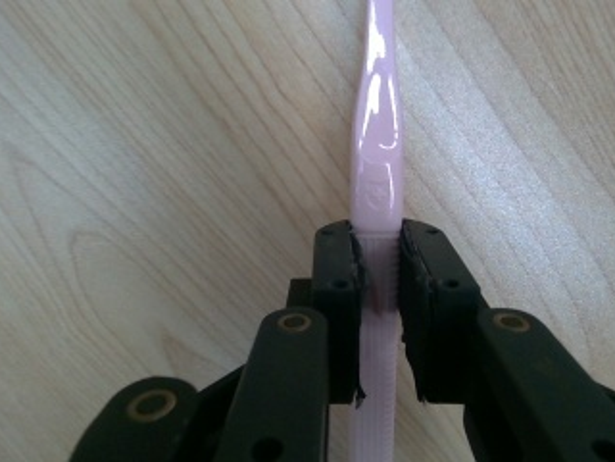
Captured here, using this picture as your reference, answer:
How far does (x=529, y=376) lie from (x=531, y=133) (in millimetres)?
81

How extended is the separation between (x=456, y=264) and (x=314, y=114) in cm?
6.2

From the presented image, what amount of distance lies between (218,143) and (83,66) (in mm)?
44

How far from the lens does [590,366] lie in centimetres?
12.3

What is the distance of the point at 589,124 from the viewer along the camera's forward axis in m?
0.111

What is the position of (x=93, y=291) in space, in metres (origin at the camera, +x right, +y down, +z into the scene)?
(-0.067, 0.019, 0.136)

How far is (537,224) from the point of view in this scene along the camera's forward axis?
0.117 m

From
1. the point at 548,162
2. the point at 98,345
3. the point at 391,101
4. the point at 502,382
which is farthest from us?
the point at 98,345

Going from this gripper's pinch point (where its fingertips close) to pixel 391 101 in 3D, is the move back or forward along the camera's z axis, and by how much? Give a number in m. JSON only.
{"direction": "back", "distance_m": 0.018}

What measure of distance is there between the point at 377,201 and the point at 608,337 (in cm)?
9.1

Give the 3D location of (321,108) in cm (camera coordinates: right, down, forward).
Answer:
(0.4, -3.5, 11.8)

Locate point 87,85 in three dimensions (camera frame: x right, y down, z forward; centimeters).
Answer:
(-6.3, -4.2, 12.5)

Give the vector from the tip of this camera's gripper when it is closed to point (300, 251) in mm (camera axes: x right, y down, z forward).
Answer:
(-19, 0, 15)

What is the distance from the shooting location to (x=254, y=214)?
12.6 cm

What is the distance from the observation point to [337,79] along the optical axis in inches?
4.59

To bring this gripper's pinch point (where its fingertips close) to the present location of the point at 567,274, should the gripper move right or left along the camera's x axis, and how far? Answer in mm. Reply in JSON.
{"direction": "right", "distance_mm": 60}

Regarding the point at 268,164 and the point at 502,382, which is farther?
the point at 268,164

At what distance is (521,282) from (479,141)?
4.4 centimetres

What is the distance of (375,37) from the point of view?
0.350 feet

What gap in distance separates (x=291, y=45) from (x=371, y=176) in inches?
1.97

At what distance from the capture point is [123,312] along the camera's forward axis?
136mm

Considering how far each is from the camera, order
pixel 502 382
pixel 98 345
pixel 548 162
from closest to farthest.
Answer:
pixel 502 382 → pixel 548 162 → pixel 98 345

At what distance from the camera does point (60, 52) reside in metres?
0.124

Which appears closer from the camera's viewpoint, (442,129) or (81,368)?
(442,129)

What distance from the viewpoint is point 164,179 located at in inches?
5.01

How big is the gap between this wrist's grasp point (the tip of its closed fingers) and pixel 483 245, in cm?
3.6
